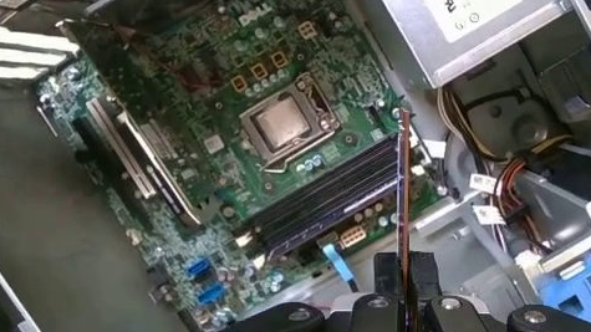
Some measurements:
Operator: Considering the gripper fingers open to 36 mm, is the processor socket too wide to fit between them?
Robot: Yes
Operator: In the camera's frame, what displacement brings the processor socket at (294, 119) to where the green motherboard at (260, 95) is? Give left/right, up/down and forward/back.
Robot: Left 27 mm, then up 20 mm, then forward 2 mm
